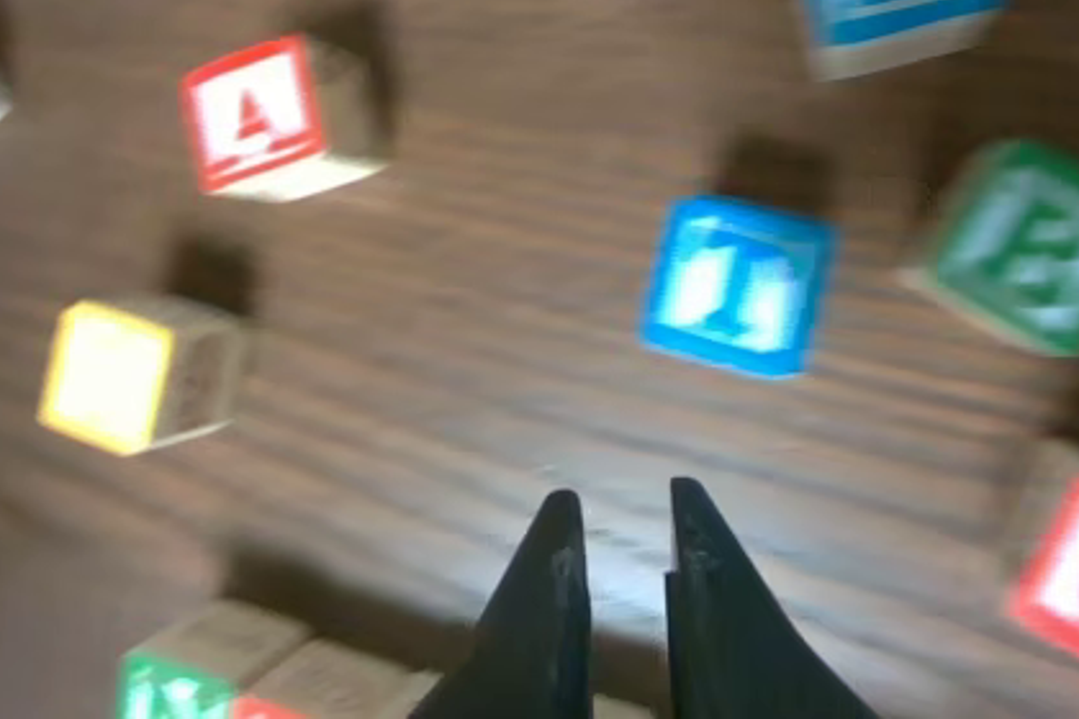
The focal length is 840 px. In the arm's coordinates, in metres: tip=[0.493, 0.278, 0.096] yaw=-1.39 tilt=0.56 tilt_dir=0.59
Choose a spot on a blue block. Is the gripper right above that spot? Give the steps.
Blue block: pixel (743, 265)
Going straight down, the gripper lands at: (707, 437)
Gap right in the image ~ 0.011 m
Gap up in the image ~ 0.038 m
Image right, in the arm's axes = (cos(yaw), sin(yaw)) = (cos(-1.39), sin(-1.39)) = (0.180, -0.984)
Image up, in the arm's axes = (-sin(yaw), cos(yaw)) = (0.984, 0.180)
Move = gap right * image right + gap up * image up = 0.011 * (0.180, -0.984) + 0.038 * (0.984, 0.180) = (0.039, -0.004) m
New position = tip + move = (0.493, 0.278) + (0.039, -0.004) = (0.532, 0.274) m
Length of the move = sqrt(0.039**2 + (-0.004)**2) = 0.039 m
Lined up (within 0.02 m)? 0.039 >= 0.02, so no
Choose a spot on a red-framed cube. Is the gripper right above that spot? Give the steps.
Red-framed cube: pixel (276, 101)
Going straight down, the gripper lands at: (707, 437)
Gap right in the image ~ -0.091 m
Gap up in the image ~ 0.076 m
Image right, in the arm's axes = (cos(yaw), sin(yaw)) = (cos(-1.39), sin(-1.39)) = (0.180, -0.984)
Image up, in the arm's axes = (-sin(yaw), cos(yaw)) = (0.984, 0.180)
Move = gap right * image right + gap up * image up = -0.091 * (0.180, -0.984) + 0.076 * (0.984, 0.180) = (0.058, 0.103) m
New position = tip + move = (0.493, 0.278) + (0.058, 0.103) = (0.551, 0.381) m
Length of the move = sqrt(0.058**2 + 0.103**2) = 0.118 m
Lined up (within 0.02 m)? 0.118 >= 0.02, so no
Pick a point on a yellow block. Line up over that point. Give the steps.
Yellow block: pixel (114, 347)
Going straight down, the gripper lands at: (707, 437)
Gap right in the image ~ -0.136 m
Gap up in the image ~ 0.020 m
Image right, in the arm's axes = (cos(yaw), sin(yaw)) = (cos(-1.39), sin(-1.39)) = (0.180, -0.984)
Image up, in the arm's axes = (-sin(yaw), cos(yaw)) = (0.984, 0.180)
Move = gap right * image right + gap up * image up = -0.136 * (0.180, -0.984) + 0.020 * (0.984, 0.180) = (-0.005, 0.137) m
New position = tip + move = (0.493, 0.278) + (-0.005, 0.137) = (0.488, 0.415) m
Length of the move = sqrt((-0.005)**2 + 0.137**2) = 0.137 m
Lined up already (within 0.02 m)? 0.137 >= 0.02, so no
